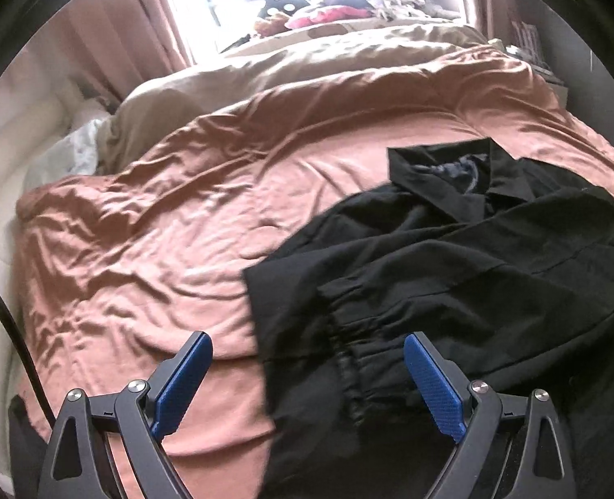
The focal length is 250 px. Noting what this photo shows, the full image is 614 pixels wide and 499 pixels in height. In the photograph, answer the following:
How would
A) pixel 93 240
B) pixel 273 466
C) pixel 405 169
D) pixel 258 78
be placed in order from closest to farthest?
1. pixel 273 466
2. pixel 405 169
3. pixel 93 240
4. pixel 258 78

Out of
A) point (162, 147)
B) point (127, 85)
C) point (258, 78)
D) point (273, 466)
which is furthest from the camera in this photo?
point (127, 85)

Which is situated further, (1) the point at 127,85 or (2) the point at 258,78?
(1) the point at 127,85

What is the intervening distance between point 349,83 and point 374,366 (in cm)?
46.3

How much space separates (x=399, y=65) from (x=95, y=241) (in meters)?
0.831

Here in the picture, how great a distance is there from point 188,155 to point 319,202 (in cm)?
33.8

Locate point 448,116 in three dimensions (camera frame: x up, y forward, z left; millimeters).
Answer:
(244, 359, -257)

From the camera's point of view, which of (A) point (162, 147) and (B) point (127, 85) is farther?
(B) point (127, 85)

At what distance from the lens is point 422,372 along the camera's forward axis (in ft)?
0.289

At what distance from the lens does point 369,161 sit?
0.322 m

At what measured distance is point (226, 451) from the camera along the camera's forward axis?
0.142m

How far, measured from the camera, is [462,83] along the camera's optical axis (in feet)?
1.175

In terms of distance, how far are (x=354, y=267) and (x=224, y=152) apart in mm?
367

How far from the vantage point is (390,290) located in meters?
0.173

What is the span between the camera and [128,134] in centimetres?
56.2

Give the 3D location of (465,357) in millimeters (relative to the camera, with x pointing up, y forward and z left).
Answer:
(-70, 130, -104)

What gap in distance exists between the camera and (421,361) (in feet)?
0.300

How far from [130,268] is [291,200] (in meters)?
0.275

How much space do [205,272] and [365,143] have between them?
0.295 m

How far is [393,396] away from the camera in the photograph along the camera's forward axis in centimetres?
12.5

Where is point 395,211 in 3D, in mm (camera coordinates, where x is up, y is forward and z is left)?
(37, 230, -85)

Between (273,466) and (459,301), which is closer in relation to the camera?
(273,466)

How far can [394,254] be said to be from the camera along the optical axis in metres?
0.187
